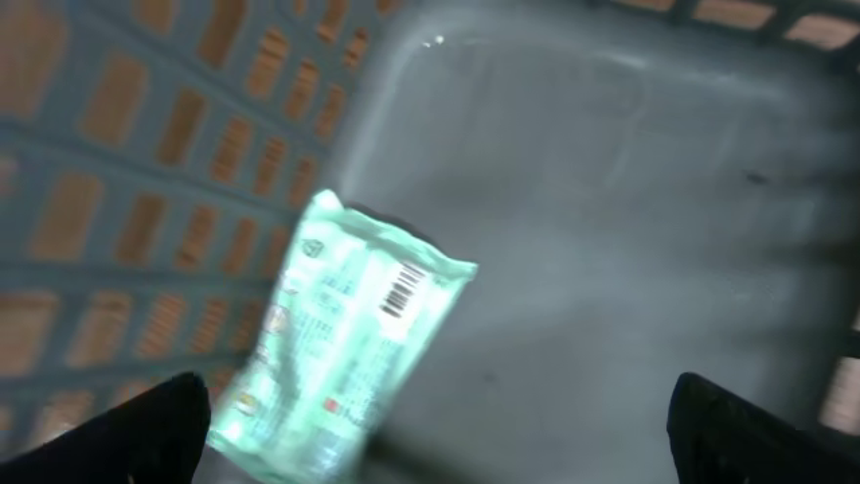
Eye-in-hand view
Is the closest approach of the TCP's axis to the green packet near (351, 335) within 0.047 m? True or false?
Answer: false
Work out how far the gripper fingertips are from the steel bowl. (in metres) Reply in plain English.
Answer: I don't see any steel bowl in this image.
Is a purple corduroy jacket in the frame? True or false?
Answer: false
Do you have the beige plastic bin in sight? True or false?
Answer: false
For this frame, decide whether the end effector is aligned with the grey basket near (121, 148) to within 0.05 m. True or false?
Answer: false
